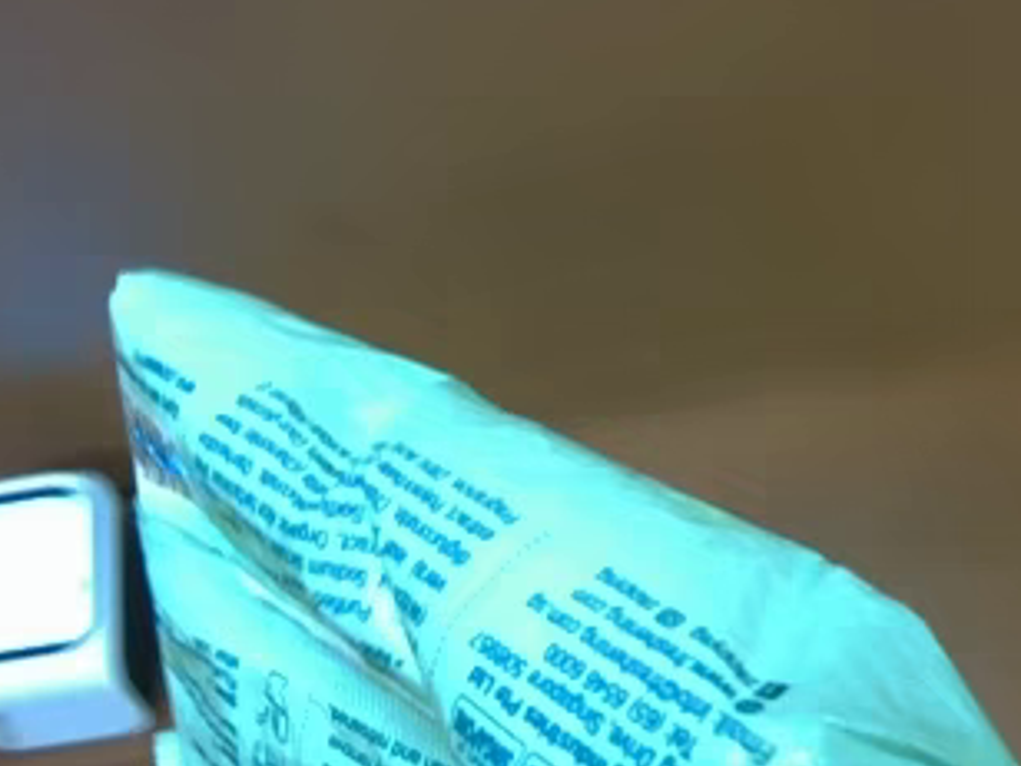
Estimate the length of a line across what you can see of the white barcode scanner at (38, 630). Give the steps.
Physical size ≈ 13.8 cm
Edges: (21, 478), (51, 745)
Size in the image = √((51 - 21)² + (745 - 478)²) = 269 px
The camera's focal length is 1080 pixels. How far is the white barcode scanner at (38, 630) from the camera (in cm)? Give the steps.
Depth = focal length · physical size / size in the image = 1080 · 13.8 / 269 = 55.4 cm
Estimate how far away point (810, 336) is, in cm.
60.5
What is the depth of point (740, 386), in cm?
63.5
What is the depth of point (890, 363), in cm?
63.3
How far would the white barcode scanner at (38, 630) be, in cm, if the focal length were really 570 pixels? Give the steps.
Depth = focal length · physical size / size in the image = 570 · 13.8 / 269 = 29.2 cm
